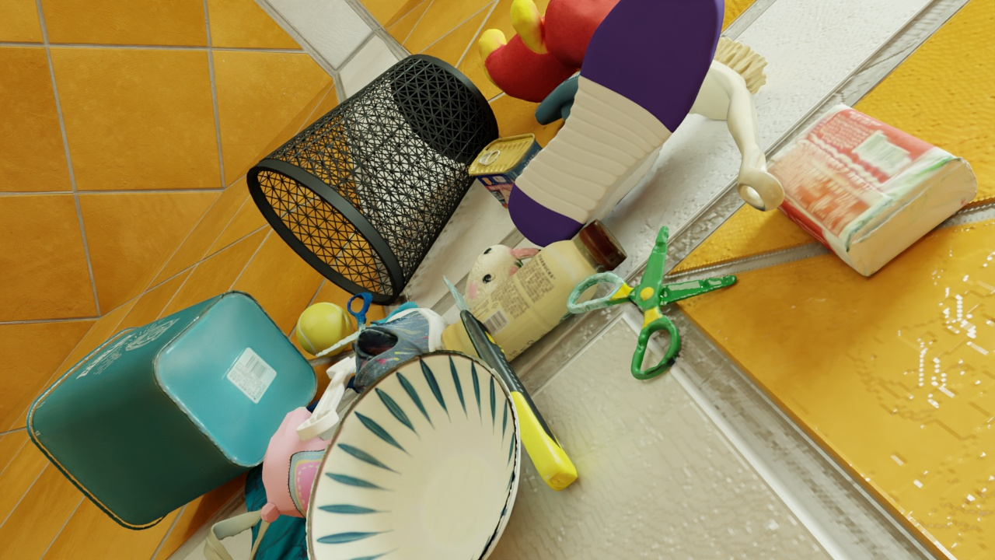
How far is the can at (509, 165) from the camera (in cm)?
76.5
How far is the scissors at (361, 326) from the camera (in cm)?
79.7
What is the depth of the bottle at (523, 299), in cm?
57.8
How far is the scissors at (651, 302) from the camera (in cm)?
50.4
